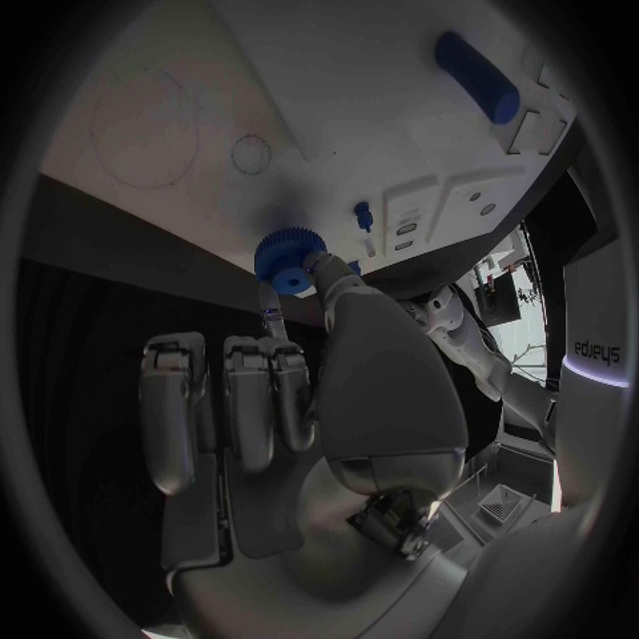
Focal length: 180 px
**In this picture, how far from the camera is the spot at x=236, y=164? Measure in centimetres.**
8.5 centimetres, roughly.

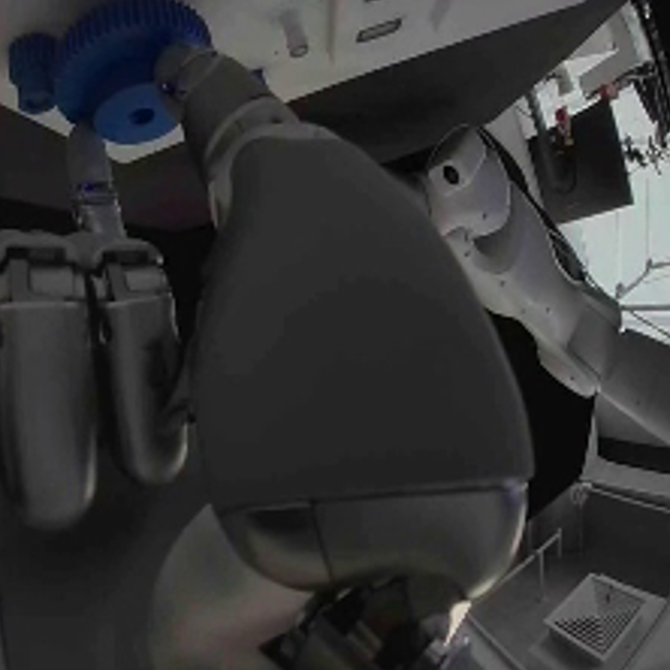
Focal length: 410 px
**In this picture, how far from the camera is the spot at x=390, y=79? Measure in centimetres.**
30.3 centimetres, roughly.

